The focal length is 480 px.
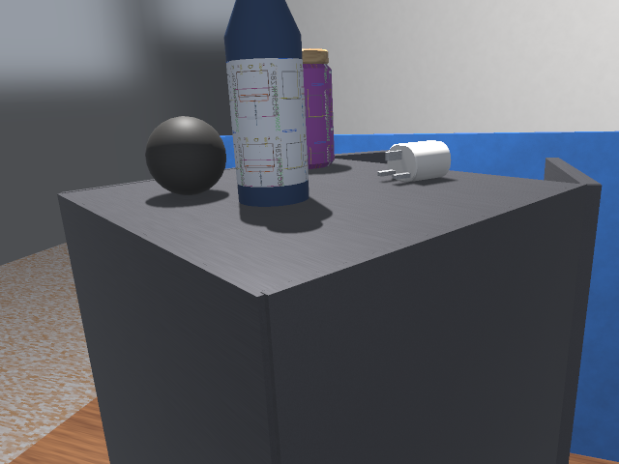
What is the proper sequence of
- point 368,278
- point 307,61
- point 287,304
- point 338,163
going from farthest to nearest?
point 338,163 → point 307,61 → point 368,278 → point 287,304

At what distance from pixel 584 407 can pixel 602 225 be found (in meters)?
0.44

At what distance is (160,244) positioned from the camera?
0.919 feet

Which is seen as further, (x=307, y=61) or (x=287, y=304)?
(x=307, y=61)

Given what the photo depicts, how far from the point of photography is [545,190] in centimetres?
37.0

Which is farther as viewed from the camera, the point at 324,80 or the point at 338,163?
the point at 338,163

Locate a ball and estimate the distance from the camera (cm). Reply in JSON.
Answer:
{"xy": [186, 156], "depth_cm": 38.2}

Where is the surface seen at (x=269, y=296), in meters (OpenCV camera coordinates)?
(-0.017, 0.027, 0.199)

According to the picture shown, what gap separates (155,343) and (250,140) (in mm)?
155

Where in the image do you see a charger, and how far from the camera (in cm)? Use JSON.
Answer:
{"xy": [417, 160], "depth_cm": 41.5}

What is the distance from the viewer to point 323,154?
53.5 centimetres

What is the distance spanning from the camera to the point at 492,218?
30.1 cm

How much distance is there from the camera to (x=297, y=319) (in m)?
0.21

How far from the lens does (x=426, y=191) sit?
0.39 meters

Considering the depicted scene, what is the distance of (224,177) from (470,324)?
0.30 meters

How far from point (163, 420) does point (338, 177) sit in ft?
0.87

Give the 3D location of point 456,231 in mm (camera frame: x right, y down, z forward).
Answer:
(86, 0, 278)

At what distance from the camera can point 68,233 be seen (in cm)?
45.7

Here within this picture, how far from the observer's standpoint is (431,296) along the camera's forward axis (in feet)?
0.90
